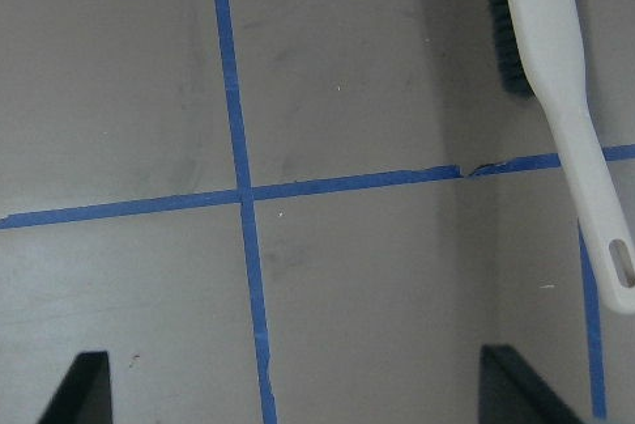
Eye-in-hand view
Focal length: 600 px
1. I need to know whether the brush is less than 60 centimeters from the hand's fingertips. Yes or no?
yes
